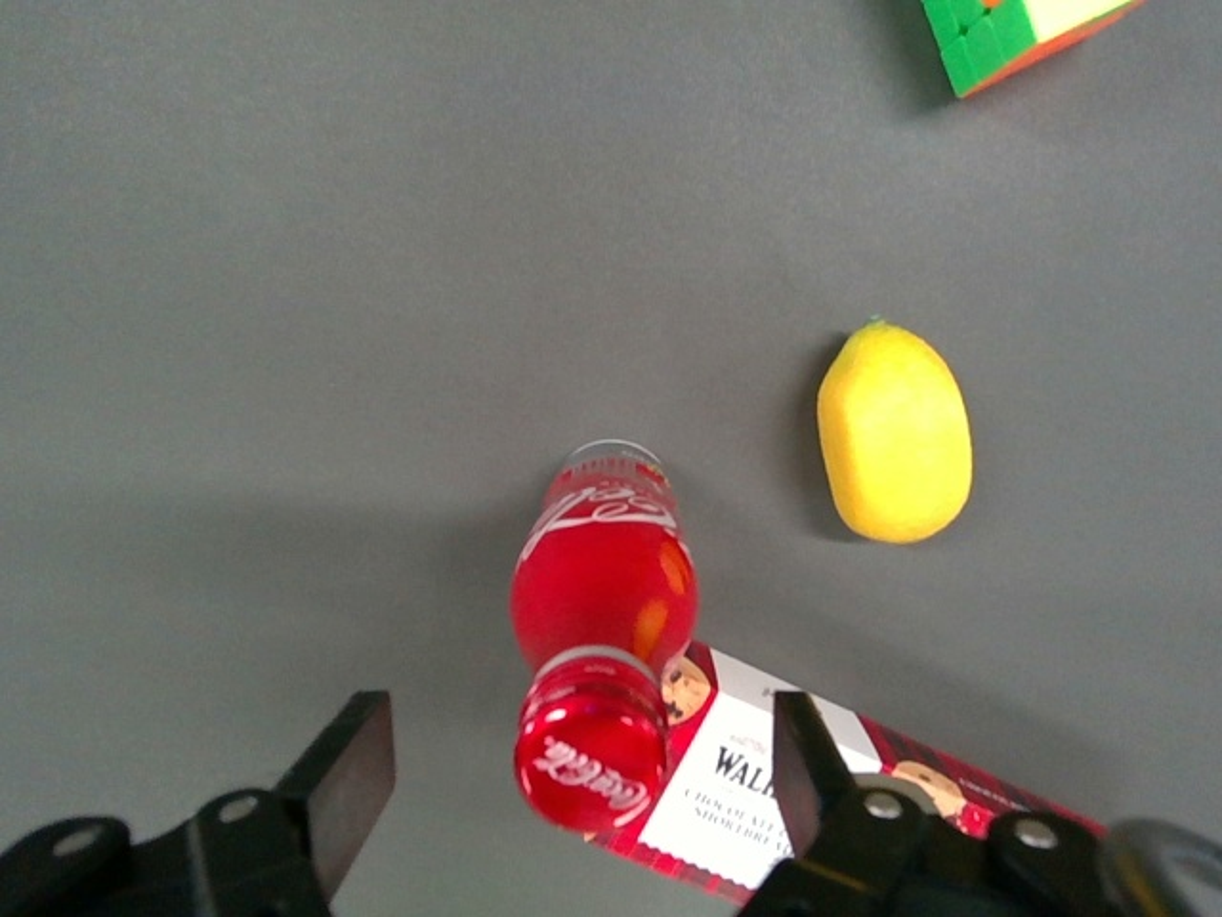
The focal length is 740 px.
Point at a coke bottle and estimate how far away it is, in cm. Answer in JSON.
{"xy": [602, 612], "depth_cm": 17.3}
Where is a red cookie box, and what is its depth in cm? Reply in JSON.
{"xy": [730, 780], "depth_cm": 29.3}
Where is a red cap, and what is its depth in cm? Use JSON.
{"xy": [590, 761], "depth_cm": 13.3}
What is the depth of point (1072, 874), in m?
0.084
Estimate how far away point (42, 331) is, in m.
0.292
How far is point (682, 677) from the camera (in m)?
0.290
